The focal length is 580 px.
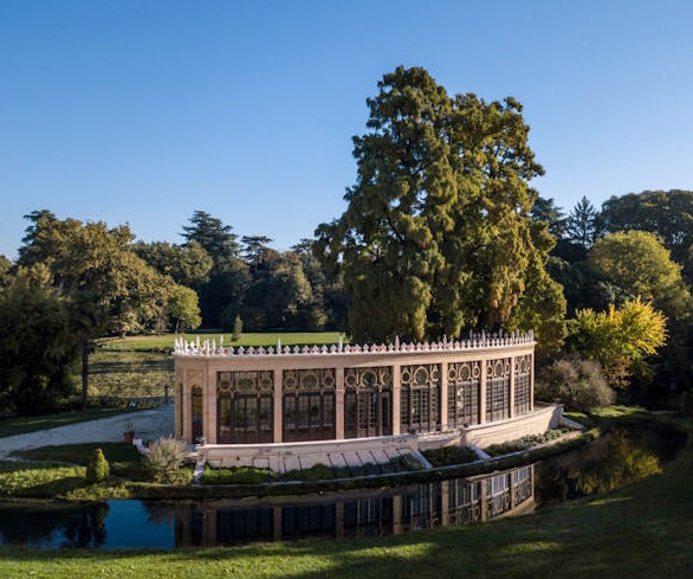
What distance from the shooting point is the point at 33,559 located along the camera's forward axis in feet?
42.1

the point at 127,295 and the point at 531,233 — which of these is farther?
the point at 127,295

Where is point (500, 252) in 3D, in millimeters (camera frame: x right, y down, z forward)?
(7304, -1734, 27524)

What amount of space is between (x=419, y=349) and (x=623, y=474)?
361 inches

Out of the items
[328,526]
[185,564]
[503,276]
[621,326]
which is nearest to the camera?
[185,564]

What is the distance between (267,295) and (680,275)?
153 feet

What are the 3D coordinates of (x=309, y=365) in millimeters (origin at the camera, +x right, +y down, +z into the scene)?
(-1383, 2812, 21620)

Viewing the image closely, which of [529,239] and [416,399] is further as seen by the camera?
[529,239]

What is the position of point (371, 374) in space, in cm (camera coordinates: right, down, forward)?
(100, 333, 2276)

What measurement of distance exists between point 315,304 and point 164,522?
58.0m

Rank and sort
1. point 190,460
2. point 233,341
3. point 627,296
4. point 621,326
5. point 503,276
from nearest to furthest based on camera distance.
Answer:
1. point 190,460
2. point 503,276
3. point 621,326
4. point 627,296
5. point 233,341

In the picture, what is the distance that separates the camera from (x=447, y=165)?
85.1 feet

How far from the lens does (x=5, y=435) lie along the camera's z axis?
82.6 ft

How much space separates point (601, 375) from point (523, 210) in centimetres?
1132

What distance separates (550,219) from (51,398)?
57.1 meters

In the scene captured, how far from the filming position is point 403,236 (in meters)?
26.5

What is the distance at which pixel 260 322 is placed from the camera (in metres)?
74.0

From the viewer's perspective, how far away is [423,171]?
1031 inches

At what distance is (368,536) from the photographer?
15627mm

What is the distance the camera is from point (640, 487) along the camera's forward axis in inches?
773

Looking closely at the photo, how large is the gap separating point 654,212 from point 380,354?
60148 mm

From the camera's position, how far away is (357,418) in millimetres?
22369

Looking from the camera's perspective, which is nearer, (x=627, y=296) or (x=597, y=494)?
(x=597, y=494)
